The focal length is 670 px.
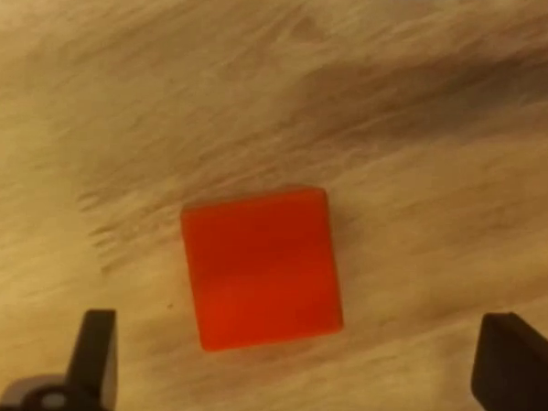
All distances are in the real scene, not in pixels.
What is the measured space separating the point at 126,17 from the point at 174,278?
0.223ft

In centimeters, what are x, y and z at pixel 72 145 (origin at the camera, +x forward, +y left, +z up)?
(17.0, 5.2, 1.6)

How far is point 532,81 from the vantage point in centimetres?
18.4

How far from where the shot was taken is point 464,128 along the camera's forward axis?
18.3 cm

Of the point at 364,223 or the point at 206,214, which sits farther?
the point at 364,223

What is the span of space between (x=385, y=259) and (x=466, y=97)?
46 mm

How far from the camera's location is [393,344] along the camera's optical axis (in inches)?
7.25

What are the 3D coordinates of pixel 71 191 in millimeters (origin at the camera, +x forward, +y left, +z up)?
(171, 53, 4)

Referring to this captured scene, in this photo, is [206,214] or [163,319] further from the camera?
[163,319]

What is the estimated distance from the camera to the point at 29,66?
16.8cm

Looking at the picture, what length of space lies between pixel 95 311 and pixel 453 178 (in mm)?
98

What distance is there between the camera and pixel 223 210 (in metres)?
0.148

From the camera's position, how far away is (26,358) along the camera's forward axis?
0.563 ft

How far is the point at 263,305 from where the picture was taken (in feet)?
0.490

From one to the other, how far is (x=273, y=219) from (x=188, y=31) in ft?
0.188

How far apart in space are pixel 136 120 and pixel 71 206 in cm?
2.8

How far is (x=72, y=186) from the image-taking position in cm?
17.1

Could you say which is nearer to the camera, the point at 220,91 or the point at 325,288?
the point at 325,288

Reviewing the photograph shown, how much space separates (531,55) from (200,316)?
0.107m

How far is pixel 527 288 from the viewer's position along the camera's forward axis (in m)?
0.188

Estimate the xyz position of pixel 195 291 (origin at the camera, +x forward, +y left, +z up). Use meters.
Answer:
(0.148, 0.018, -0.019)
